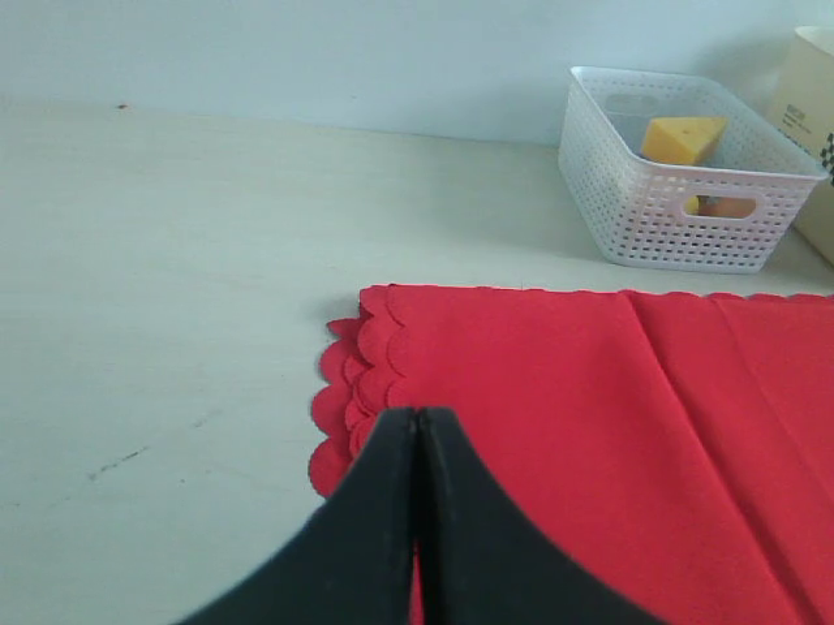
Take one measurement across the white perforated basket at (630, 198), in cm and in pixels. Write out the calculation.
Actual size ≈ 21.9 cm
Edges: (560, 161), (815, 185)
Apparent size = sqrt((815 - 560)^2 + (185 - 161)^2) = 256 px
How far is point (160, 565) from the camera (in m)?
0.27
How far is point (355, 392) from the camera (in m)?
0.35
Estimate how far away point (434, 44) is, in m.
0.61
